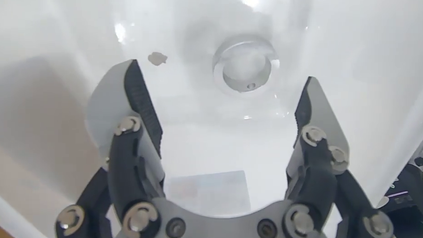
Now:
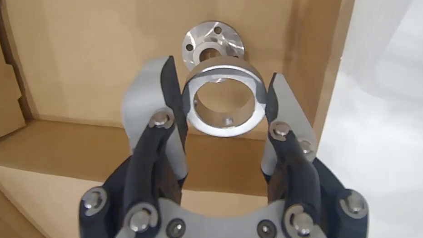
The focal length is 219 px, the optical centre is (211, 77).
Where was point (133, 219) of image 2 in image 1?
on the gripper
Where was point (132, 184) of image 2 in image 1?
on the gripper
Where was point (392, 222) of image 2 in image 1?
hidden
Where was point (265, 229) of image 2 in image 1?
on the gripper
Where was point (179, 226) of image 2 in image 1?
on the gripper
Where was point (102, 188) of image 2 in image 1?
on the gripper
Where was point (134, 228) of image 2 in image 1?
on the gripper
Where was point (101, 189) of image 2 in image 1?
on the gripper
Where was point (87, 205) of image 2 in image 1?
on the gripper
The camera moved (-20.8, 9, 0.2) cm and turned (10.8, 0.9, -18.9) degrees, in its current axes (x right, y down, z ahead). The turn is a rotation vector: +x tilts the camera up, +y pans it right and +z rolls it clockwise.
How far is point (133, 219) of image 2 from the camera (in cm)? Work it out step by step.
Match in image 1: it moves with the camera, so can't triangulate
Depth by eye ≈ 6.0 cm
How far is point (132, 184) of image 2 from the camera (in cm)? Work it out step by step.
Match in image 1: it moves with the camera, so can't triangulate
Depth by eye ≈ 7.2 cm
